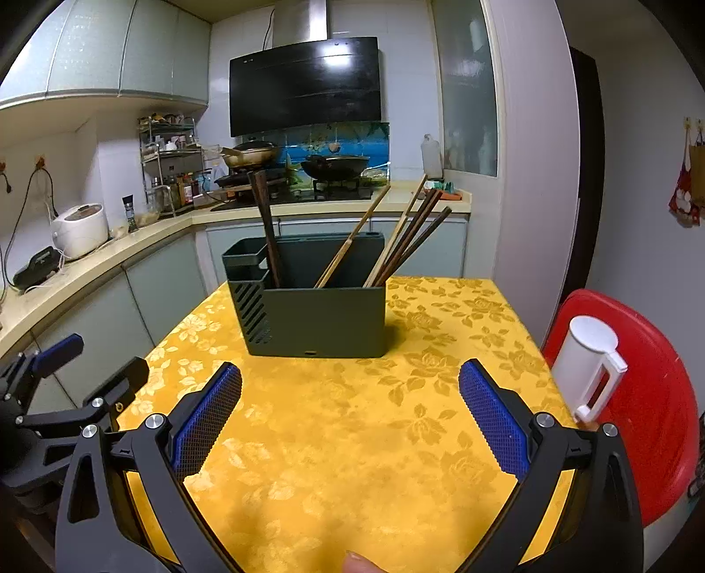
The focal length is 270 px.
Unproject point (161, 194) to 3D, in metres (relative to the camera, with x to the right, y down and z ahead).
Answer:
(-0.998, -0.502, 1.121)

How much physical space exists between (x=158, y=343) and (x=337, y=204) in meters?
0.898

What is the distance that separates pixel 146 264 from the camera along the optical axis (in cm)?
80.6

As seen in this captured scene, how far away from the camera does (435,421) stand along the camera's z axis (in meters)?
0.274

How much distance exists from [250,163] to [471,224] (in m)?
1.015

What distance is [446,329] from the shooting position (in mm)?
435

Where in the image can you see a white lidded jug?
[588,366]

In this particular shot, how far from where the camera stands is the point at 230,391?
0.101m

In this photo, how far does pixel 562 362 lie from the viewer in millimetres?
450

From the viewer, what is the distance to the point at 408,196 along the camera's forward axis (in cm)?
111.0

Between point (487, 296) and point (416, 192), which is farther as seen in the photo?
point (487, 296)

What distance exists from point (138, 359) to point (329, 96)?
146.1cm

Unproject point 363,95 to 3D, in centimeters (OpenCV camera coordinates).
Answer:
(7.0, -99.4, 113.4)

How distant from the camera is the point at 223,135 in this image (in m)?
1.374

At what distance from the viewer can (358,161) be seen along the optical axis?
43.61 inches

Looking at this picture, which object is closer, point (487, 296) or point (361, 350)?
point (361, 350)

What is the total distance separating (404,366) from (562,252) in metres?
0.769

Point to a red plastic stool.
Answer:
[639, 397]

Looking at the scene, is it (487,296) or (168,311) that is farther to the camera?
(168,311)
